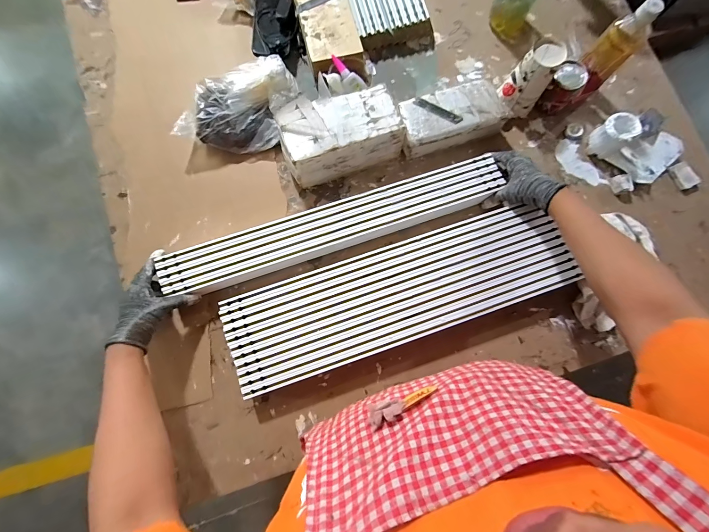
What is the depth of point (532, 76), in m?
0.561
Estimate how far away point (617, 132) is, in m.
0.568
